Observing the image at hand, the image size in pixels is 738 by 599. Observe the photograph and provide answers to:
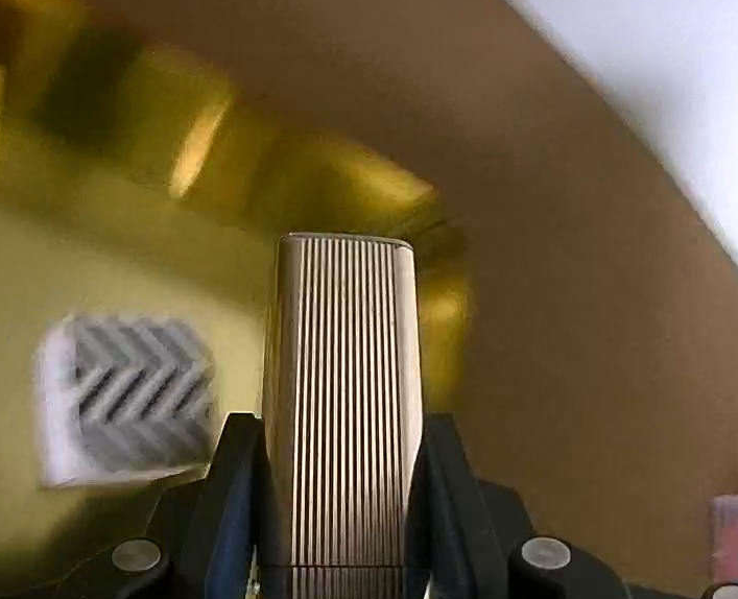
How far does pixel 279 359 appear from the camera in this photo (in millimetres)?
110

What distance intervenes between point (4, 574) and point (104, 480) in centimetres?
3.0

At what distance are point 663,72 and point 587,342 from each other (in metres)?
0.219

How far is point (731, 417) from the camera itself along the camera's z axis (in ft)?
1.080

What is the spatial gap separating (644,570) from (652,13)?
0.302 meters

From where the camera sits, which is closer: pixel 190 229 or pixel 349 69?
pixel 190 229

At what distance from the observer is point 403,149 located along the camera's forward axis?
0.694 ft

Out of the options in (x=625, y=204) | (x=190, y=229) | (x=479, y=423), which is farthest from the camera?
(x=625, y=204)

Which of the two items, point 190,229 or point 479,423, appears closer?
point 190,229

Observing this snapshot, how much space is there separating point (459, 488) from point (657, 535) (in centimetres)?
20.0

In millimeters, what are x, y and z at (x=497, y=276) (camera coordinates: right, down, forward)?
(45, -8, 222)

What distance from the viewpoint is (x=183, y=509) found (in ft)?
0.293

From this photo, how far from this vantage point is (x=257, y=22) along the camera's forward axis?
0.187 meters

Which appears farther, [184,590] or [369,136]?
[369,136]

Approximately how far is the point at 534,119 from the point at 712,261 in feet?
0.616

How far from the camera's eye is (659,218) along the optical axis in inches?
13.28

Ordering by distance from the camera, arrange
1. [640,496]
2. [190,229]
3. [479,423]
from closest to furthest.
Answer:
[190,229], [479,423], [640,496]

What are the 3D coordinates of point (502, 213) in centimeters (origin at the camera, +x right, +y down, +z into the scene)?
(5.1, -3.2, 23.7)

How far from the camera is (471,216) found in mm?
223

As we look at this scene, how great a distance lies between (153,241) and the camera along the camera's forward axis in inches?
5.81

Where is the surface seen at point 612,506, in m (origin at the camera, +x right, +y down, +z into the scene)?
(0.094, 0.081, 0.226)

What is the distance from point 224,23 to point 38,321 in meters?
0.108

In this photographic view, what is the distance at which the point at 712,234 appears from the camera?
397 mm
